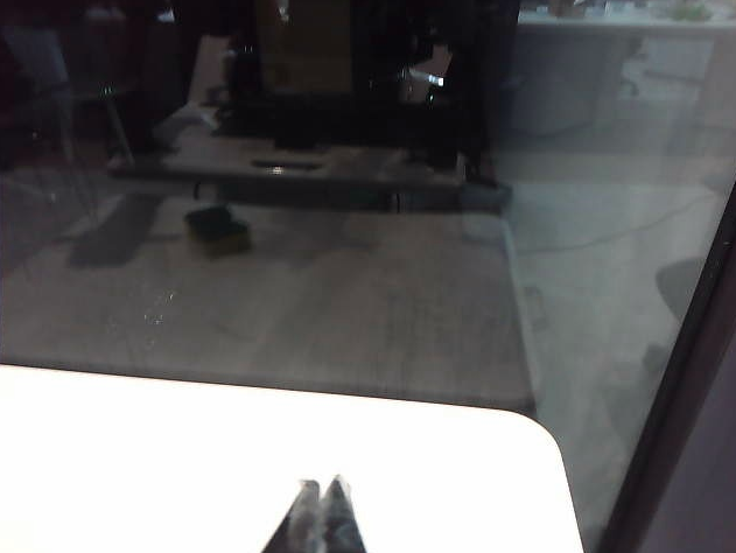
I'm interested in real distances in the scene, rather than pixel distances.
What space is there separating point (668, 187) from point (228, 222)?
36.7cm

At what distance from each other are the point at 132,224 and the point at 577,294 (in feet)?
1.331

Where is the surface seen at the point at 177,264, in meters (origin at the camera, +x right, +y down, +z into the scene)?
(-0.177, -0.011, 0.496)

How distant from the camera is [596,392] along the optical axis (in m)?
0.538

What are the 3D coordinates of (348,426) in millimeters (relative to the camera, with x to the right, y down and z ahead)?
(-19, 147, 521)

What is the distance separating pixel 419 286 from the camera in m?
0.486

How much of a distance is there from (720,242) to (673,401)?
16.7 centimetres

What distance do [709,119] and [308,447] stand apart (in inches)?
16.95

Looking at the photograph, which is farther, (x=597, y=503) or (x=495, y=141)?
(x=597, y=503)

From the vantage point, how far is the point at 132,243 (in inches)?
19.23

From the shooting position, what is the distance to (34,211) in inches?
18.97

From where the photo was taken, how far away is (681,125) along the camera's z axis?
39.9cm

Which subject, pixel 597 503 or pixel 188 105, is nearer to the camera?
pixel 188 105

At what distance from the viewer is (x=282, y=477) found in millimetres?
471

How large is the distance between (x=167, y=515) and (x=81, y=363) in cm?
22.7

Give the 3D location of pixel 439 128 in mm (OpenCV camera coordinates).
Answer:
(55, -114, 410)

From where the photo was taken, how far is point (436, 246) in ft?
1.521

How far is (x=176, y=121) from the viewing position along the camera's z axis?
0.424 meters

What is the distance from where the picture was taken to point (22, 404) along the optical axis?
544 millimetres

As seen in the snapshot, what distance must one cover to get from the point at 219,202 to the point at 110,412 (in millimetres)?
250
